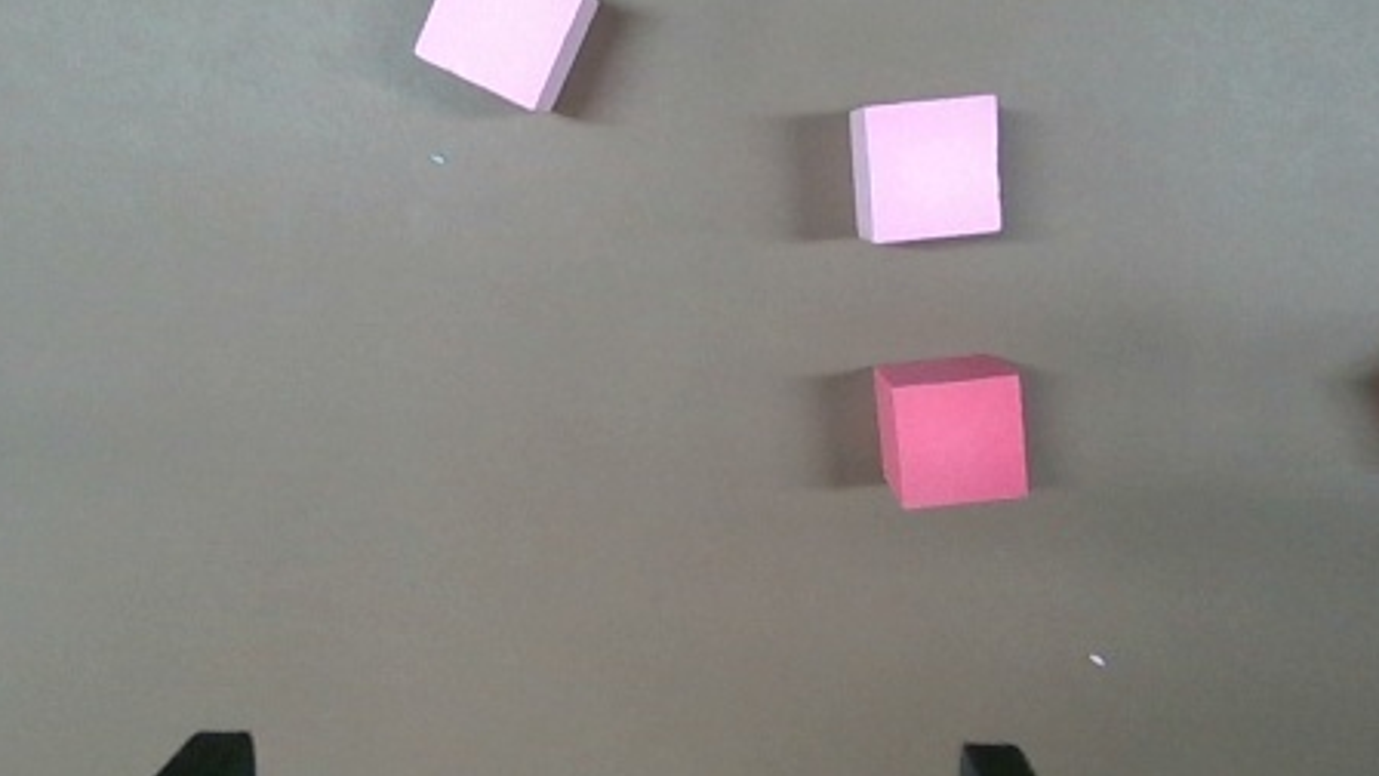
(1) If the arm reached for the image centre instead of the reddish-pink foam cube located at column 952, row 414, which way would it need to shift to reach the reddish-pink foam cube located at column 952, row 414, left or right?
(A) right
(B) left
Solution: A
(2) From the camera's view, which side of the block located at column 506, row 29 should I push, right or left, to slide it away from the reddish-pink foam cube located at column 952, row 414?
(A) right
(B) left
Solution: A
